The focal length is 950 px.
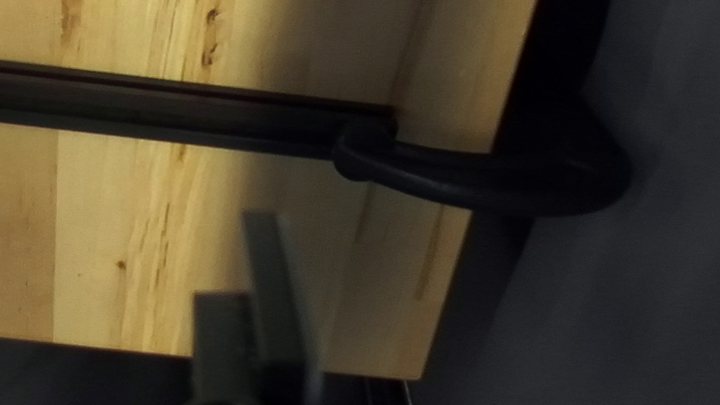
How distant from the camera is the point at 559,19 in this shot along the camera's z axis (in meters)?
0.541

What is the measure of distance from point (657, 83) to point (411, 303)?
0.153 m

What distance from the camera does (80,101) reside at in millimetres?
385

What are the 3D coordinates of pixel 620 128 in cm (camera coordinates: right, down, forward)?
(12.6, -3.6, 51.4)

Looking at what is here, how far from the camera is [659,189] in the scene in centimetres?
47.7

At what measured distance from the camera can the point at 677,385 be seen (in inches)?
17.69

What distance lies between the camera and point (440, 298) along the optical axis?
480mm

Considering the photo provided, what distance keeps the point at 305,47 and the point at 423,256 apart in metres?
0.122

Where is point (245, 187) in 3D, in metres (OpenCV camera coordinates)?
(-0.052, -0.007, 0.434)

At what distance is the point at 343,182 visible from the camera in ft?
1.436

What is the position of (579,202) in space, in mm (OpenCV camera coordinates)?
(85, 1, 405)

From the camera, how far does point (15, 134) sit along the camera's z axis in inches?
16.00

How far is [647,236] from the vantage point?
482mm

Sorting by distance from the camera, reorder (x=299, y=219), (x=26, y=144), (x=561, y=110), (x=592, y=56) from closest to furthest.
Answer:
(x=26, y=144)
(x=299, y=219)
(x=561, y=110)
(x=592, y=56)

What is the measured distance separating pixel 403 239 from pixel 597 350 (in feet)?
0.411

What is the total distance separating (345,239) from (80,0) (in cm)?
16.4

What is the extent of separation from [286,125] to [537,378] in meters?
0.242

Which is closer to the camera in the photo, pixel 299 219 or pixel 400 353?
pixel 299 219

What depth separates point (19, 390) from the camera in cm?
63.0

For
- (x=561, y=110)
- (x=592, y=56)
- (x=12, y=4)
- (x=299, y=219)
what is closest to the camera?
(x=12, y=4)

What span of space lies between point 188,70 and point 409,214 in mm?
123

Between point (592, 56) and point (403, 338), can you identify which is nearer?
point (403, 338)
